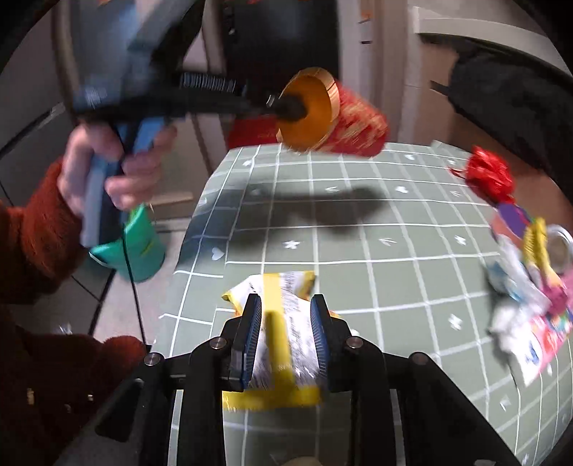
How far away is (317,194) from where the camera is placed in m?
0.271

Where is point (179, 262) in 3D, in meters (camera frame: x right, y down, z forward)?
(-0.114, 0.030, 0.216)

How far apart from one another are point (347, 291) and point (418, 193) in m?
0.184

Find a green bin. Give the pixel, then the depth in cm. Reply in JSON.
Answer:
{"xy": [138, 247], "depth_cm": 67.9}

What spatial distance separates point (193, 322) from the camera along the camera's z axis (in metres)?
0.169

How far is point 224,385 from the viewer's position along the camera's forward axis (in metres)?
0.062

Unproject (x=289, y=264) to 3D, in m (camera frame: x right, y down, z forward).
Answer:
(0.003, 0.029, 0.203)

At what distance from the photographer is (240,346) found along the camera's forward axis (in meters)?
0.076

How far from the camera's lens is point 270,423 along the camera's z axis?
0.111 m

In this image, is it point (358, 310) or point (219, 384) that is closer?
point (219, 384)

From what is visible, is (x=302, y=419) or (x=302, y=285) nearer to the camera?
(x=302, y=419)

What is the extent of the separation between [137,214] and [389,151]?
2.525 feet

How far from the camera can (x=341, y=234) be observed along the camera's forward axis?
22.3 centimetres

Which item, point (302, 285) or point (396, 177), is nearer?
point (302, 285)

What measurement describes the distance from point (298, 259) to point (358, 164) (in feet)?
0.635

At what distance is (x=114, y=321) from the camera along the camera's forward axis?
0.639 metres

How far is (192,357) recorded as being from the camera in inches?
2.58

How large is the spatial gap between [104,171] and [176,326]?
143mm
